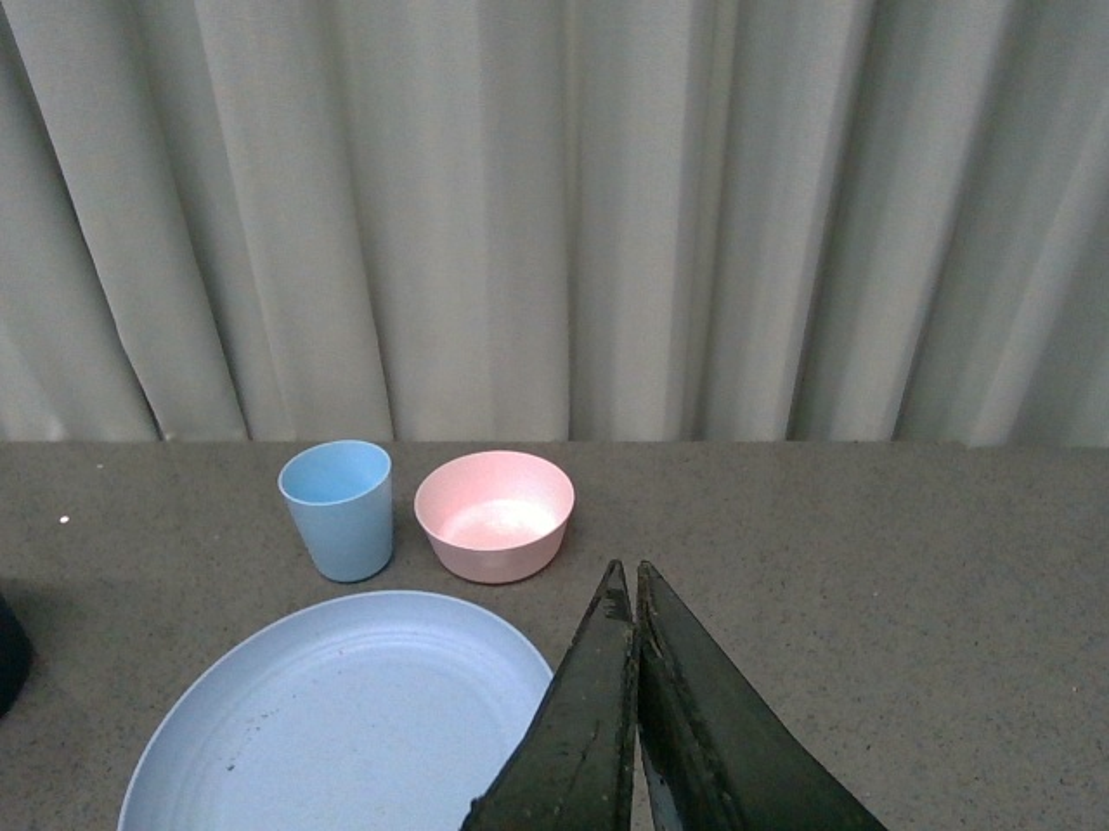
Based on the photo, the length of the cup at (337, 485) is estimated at ten centimetres.
